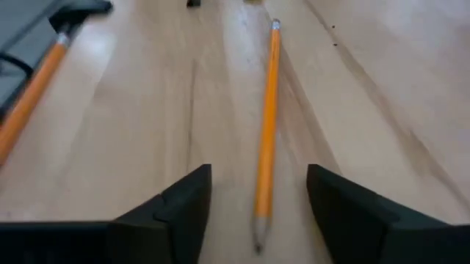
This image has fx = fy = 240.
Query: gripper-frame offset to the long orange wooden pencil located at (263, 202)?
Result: Right 0.0 inches, down 0.2 inches, back 0.6 inches
